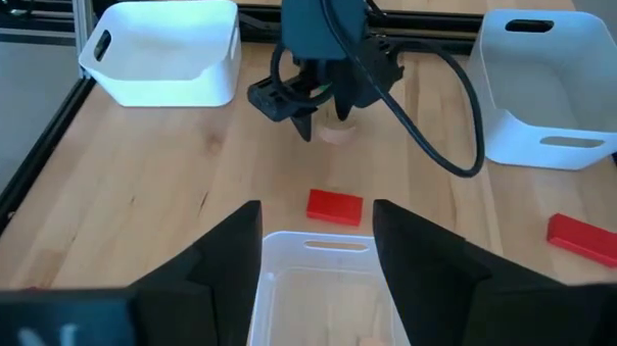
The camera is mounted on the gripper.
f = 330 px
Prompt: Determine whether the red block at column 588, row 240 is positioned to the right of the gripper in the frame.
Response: Yes.

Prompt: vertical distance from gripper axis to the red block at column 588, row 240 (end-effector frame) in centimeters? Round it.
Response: down: 14

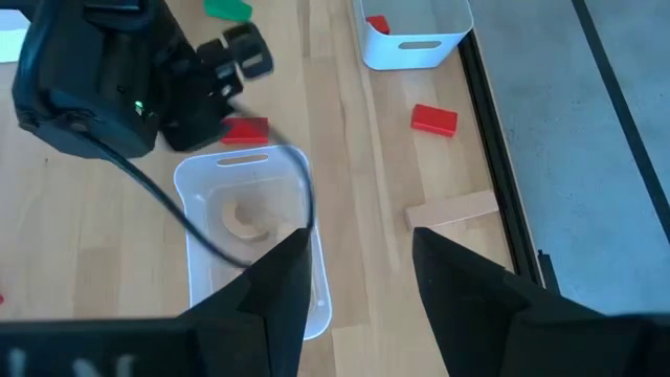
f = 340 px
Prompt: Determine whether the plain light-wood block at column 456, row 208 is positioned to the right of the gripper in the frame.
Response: Yes.

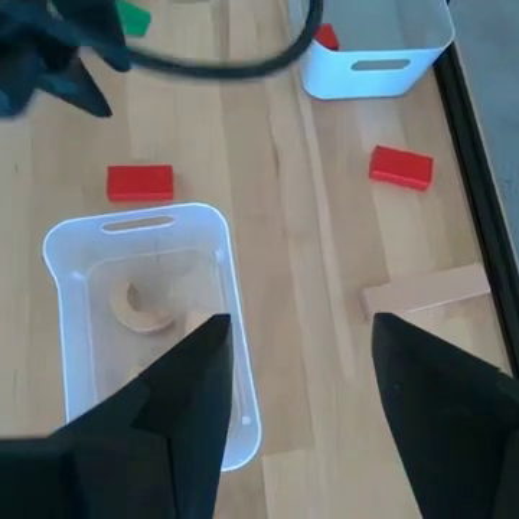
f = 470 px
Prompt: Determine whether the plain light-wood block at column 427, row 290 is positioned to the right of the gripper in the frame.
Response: Yes.

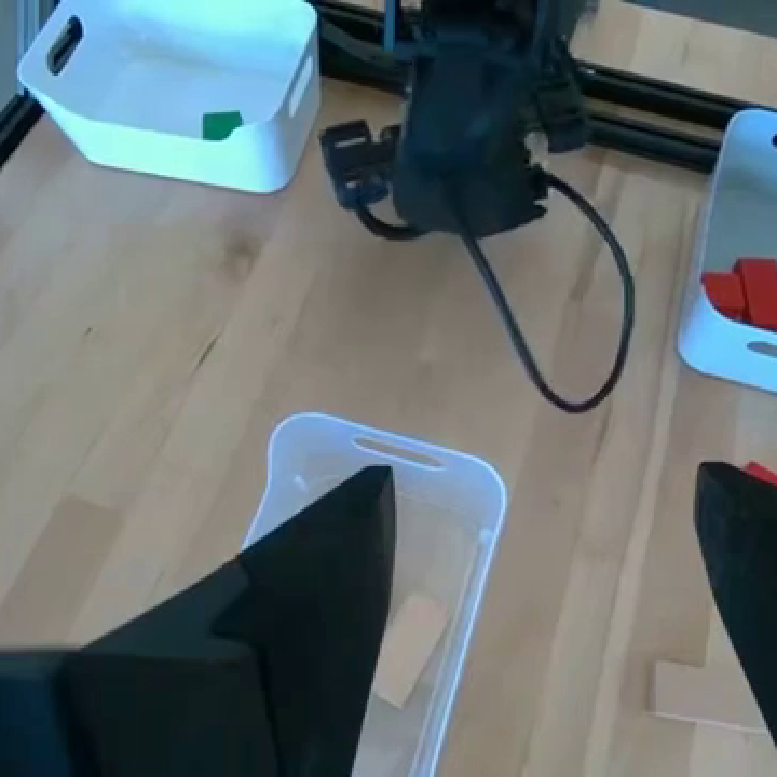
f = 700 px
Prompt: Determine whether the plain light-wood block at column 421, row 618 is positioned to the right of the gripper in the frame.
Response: No.

